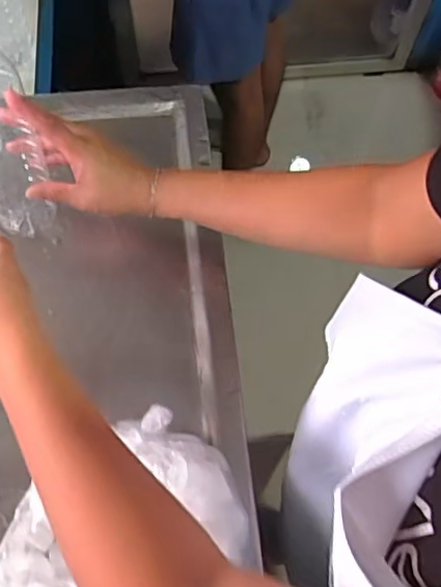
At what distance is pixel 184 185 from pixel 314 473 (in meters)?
0.270

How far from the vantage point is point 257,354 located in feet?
5.712

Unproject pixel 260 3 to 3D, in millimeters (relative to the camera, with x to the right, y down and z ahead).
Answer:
(71, -515, 1037)

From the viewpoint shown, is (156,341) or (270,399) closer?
(156,341)

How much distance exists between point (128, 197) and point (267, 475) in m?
0.983

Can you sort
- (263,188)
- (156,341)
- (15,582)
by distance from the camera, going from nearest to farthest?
(15,582)
(263,188)
(156,341)

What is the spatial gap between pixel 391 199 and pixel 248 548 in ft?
0.982

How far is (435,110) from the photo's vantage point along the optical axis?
1.887 meters

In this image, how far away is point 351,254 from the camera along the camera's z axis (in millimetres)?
516

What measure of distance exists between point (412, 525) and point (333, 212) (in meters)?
0.295

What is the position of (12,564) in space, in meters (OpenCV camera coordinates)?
(-0.163, 0.212, 0.463)

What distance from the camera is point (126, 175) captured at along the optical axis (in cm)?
53.1

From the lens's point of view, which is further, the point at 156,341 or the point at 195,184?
the point at 156,341

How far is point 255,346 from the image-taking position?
174.1 centimetres

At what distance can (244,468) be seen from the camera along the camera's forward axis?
52.9 centimetres

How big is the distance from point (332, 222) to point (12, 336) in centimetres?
27.7

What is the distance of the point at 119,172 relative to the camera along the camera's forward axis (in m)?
0.528

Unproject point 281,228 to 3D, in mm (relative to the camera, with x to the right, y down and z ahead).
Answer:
(54, -58, 524)

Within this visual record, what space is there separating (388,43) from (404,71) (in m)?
0.123

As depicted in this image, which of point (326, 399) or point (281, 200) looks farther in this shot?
point (281, 200)

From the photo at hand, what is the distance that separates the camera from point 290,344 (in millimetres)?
1749

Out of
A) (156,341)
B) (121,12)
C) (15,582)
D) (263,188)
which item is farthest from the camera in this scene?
(121,12)

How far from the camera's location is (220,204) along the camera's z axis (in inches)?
20.93
